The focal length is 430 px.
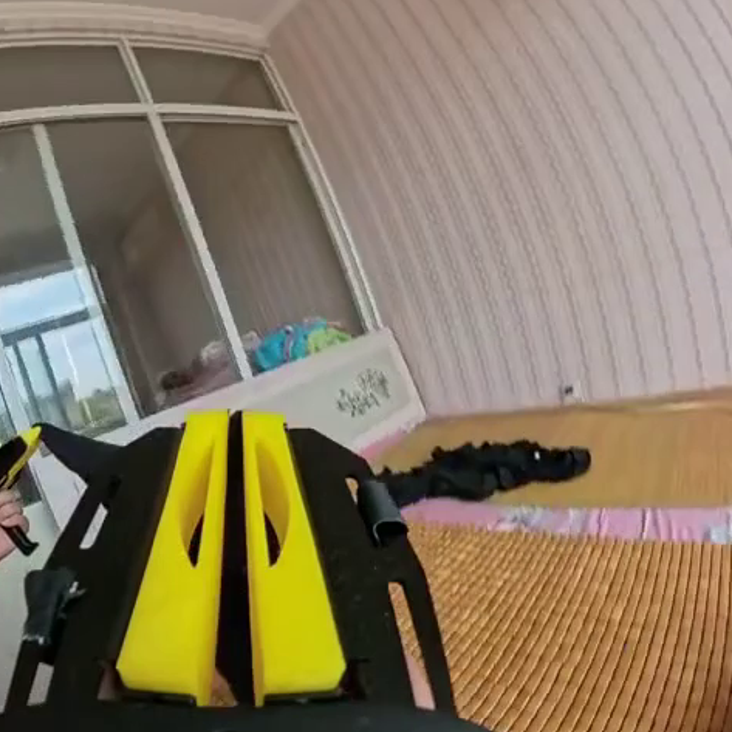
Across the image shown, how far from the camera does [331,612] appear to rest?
64mm

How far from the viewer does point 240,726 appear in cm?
4.0

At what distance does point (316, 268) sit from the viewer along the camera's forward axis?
8.351 feet

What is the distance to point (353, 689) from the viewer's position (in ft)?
0.178

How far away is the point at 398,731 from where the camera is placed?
0.044 m

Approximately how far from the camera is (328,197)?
2.569 m

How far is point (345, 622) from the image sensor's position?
63 millimetres

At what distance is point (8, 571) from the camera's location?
1.004 metres
